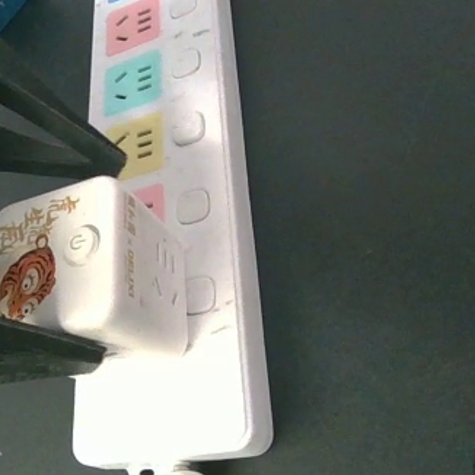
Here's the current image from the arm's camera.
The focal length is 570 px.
> Between saying the teal outlet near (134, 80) is on the photo's right and saying it is on the photo's left, which is accurate, the first or the second?
The second
> Zoomed in at the bottom of this image and scrolling up, which of the long white power strip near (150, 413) or the socket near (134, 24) comes into view first?
The long white power strip
> If this photo were flipped upside down, would the socket appear above the long white power strip?
No
